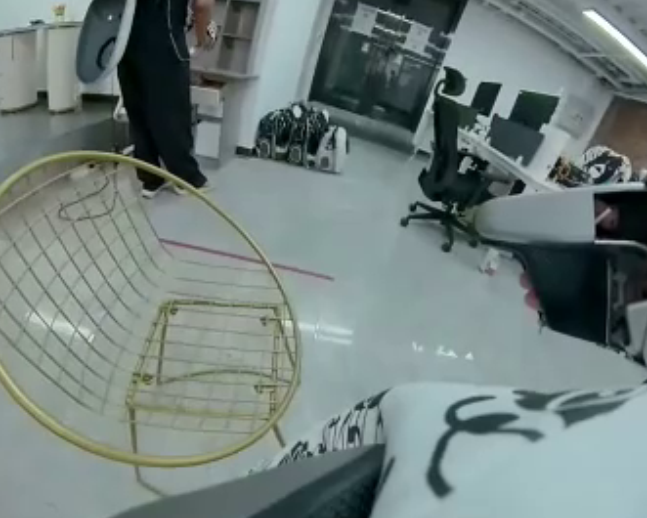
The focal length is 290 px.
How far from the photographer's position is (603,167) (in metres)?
1.497

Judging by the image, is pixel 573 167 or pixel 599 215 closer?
pixel 599 215

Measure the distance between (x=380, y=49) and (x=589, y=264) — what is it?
4996 millimetres

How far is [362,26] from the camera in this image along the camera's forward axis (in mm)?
3818

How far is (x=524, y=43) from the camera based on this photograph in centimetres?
340.5

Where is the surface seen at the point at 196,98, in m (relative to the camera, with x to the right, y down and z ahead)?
(-0.868, -1.057, 1.868)

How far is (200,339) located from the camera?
1.007 m

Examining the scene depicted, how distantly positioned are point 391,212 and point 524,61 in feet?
12.970

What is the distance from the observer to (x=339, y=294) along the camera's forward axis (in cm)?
135.2

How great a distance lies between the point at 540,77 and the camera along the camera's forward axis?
3.579m

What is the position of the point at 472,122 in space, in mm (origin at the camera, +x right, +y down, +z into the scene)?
(1391, -1392, 2554)

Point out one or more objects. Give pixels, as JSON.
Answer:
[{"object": "cushion", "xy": [542, 509]}, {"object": "gold wire chair", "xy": [141, 313]}]

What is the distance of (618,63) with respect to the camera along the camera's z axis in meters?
2.469

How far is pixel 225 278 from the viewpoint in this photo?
128.8cm

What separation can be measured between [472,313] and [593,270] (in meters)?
1.464

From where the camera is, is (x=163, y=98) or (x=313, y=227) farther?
(x=313, y=227)

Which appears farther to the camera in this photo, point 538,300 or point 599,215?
point 538,300

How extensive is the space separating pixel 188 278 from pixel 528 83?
533.8cm
